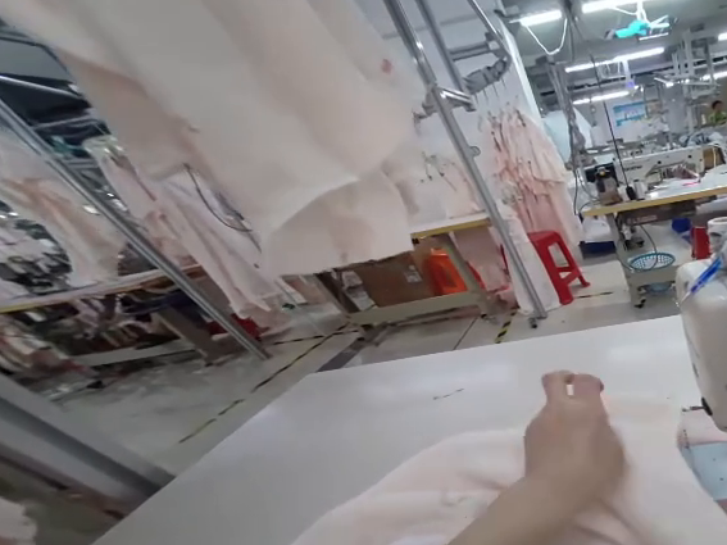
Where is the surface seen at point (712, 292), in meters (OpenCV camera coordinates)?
(0.147, 0.006, 0.150)

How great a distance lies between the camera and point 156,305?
3.21 m

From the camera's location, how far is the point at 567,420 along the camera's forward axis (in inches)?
9.65

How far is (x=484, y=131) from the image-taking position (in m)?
2.41

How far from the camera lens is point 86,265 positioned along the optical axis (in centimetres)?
338.0

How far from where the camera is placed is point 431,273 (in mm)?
3040

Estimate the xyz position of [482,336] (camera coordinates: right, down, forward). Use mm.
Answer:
(555, 453, 2380)

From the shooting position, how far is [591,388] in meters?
0.26

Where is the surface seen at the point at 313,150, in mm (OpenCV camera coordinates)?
(-30, -122, 411)

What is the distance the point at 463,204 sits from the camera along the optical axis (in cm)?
243.9

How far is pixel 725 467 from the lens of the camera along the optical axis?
8.34 inches

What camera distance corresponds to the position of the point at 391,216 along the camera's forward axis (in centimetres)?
50.4
